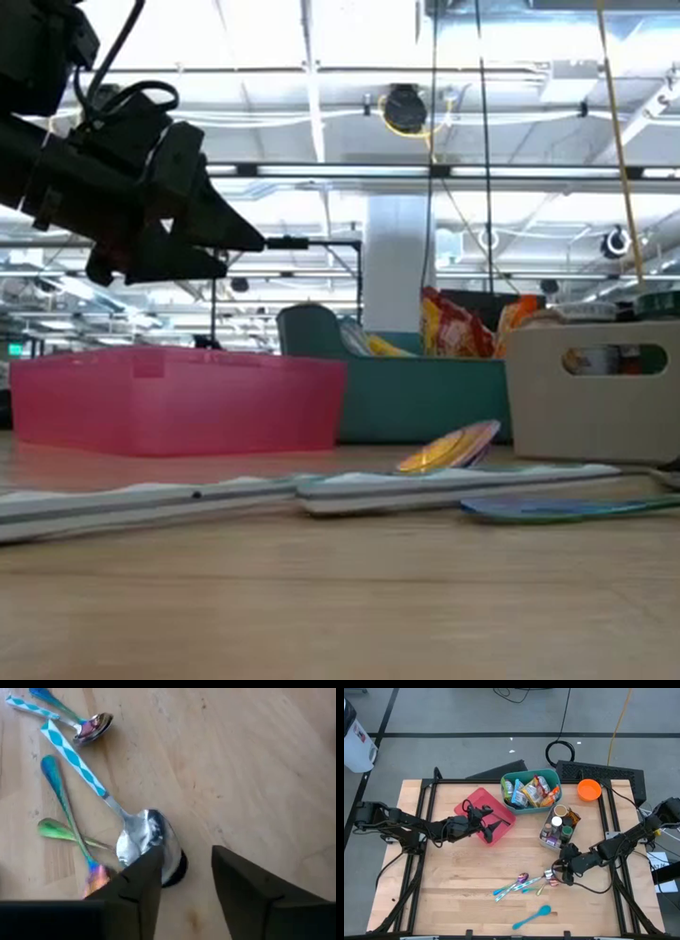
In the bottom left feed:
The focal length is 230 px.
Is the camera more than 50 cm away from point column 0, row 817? No
